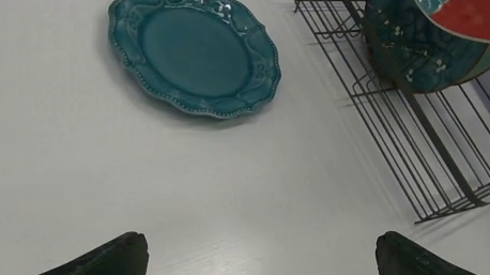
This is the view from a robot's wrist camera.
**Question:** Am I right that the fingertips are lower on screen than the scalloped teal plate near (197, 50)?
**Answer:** Yes.

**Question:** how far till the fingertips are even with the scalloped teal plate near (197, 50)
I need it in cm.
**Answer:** About 36.0 centimeters along the axis.

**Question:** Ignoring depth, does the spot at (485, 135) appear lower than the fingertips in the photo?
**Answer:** No.

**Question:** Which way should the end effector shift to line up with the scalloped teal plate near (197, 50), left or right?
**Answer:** Easy: left.

